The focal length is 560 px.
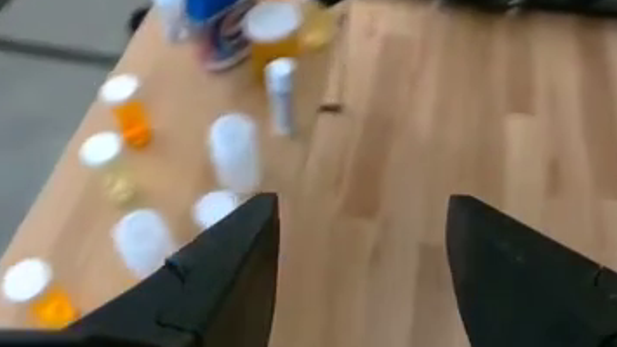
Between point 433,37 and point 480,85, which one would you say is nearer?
point 480,85

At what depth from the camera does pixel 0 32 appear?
6.680 feet

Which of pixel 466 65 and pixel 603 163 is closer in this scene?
pixel 603 163

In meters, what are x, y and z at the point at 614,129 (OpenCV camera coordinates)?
(0.355, -0.052, 0.641)

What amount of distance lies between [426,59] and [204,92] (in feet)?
1.109

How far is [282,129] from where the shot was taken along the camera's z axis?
1.529ft

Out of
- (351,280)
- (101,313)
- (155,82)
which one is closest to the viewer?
(101,313)

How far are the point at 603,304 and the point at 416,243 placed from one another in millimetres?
512

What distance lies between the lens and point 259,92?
495 millimetres

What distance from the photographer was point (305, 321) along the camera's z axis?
0.530m

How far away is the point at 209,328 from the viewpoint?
0.062 meters

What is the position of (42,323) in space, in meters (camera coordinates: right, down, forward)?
(-0.174, 0.098, 0.381)

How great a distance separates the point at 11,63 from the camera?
193.9cm

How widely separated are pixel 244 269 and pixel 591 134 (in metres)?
0.659

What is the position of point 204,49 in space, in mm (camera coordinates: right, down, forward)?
(-91, -109, 485)

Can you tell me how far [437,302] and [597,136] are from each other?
28.7cm

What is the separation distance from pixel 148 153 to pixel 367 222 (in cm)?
23.7

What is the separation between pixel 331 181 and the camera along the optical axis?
2.023 feet

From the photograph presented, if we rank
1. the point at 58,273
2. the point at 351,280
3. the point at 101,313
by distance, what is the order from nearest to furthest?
the point at 101,313
the point at 58,273
the point at 351,280

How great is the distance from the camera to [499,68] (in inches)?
27.72

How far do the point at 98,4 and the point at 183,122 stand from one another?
1866mm

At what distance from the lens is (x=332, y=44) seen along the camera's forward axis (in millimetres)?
530

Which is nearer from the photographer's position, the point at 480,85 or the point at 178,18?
the point at 178,18
